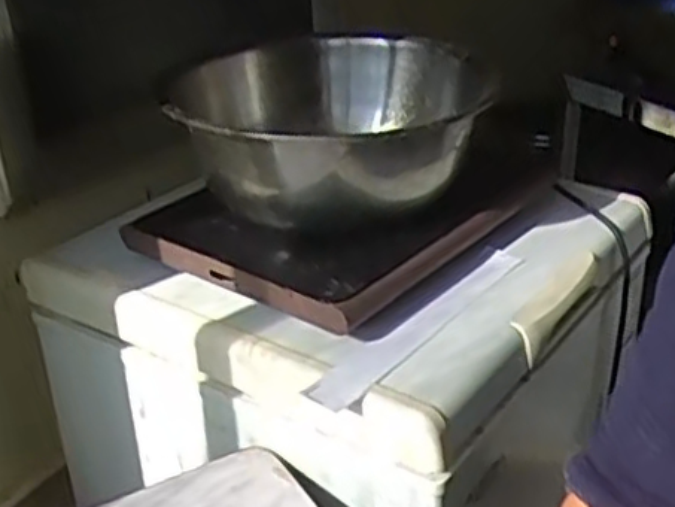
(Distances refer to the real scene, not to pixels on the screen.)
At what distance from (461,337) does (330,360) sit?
130 mm

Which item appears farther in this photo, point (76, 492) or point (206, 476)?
point (76, 492)

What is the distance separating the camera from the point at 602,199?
3.682ft

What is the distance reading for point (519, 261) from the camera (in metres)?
1.011

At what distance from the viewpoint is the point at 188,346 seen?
0.920m

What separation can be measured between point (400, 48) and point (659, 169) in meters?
0.856

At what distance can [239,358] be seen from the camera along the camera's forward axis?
0.849 m

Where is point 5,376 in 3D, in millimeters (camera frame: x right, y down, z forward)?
(-430, 159, 1222)

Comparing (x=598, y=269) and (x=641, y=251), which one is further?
(x=641, y=251)

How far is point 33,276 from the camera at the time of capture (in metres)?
0.963

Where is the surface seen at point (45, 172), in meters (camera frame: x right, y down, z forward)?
(-0.326, -0.091, 1.049)

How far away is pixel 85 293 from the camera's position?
0.941 m

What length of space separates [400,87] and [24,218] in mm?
465

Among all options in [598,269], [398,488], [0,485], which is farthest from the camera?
[0,485]

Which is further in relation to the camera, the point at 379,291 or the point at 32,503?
the point at 32,503

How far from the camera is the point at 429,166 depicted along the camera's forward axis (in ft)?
3.068

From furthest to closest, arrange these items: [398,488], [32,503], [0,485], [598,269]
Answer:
[0,485]
[32,503]
[598,269]
[398,488]

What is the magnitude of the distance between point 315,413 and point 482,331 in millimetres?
183

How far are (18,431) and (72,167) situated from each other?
1.382ft

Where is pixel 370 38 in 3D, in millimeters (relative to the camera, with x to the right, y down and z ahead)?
(38, -250, 1073)

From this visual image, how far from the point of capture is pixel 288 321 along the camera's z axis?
0.863m

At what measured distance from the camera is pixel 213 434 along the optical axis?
912 mm

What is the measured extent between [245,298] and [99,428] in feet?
0.972
